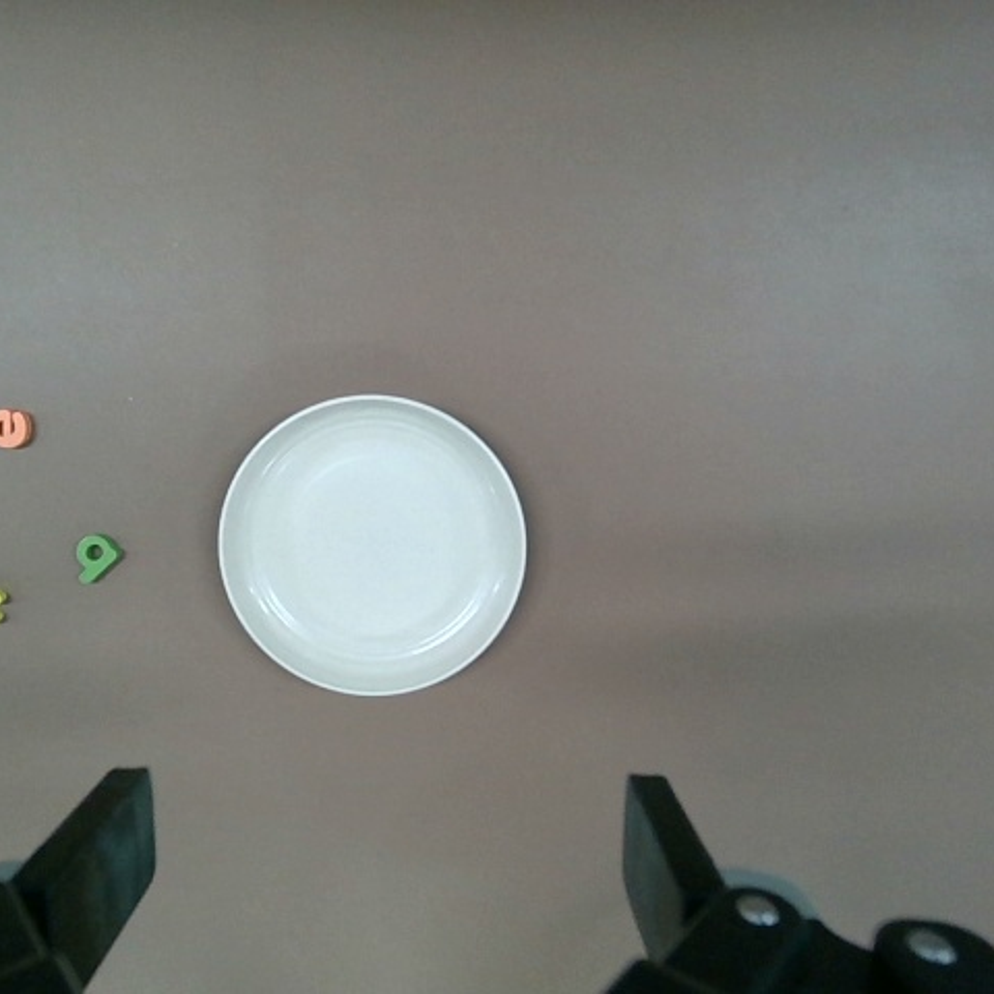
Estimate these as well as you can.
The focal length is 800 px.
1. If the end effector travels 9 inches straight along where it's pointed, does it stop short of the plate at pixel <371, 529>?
Yep.
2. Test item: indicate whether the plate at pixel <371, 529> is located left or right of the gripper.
Left.
